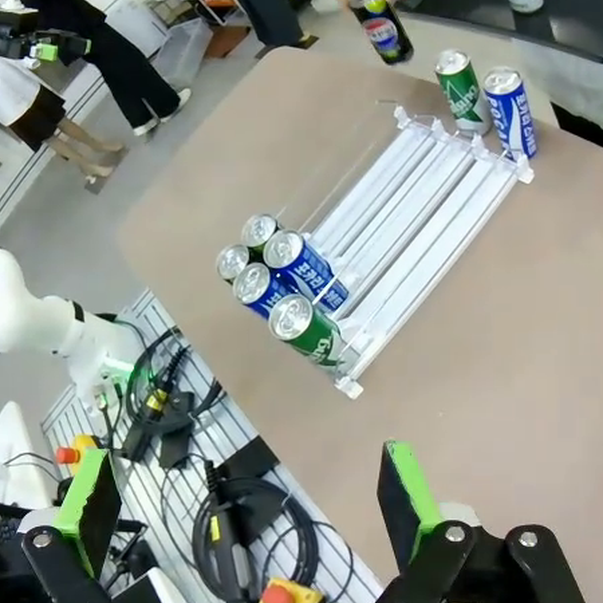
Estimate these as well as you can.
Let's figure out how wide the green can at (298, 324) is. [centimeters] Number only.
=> 4.7
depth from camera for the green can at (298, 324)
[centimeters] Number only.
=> 50.4
